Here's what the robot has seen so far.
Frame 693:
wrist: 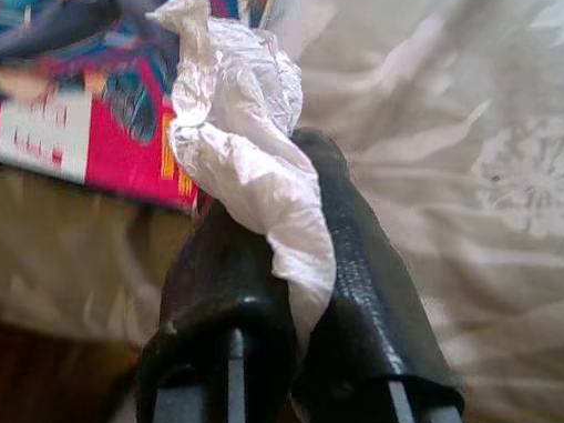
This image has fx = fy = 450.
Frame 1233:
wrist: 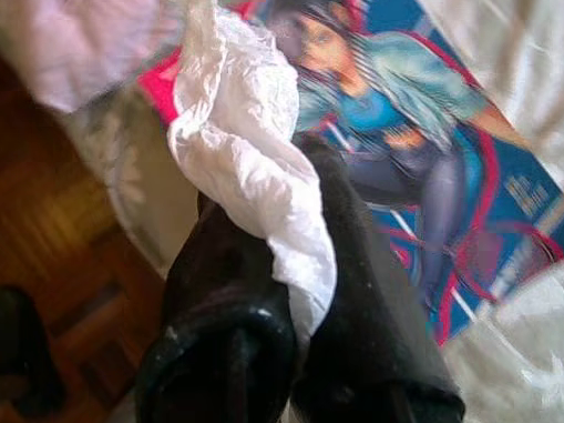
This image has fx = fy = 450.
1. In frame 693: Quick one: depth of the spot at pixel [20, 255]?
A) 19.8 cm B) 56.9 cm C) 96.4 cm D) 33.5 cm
A)
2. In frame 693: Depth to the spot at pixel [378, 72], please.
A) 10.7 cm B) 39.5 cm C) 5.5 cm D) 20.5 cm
D)
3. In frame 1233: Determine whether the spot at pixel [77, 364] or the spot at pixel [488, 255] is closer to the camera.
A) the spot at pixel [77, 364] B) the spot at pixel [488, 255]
B)
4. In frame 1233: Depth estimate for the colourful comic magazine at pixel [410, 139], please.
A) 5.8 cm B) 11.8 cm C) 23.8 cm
C)
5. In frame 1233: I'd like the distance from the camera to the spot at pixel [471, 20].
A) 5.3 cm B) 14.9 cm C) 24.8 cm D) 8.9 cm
C)
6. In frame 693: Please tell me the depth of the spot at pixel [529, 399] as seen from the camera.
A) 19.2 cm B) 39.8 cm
A)
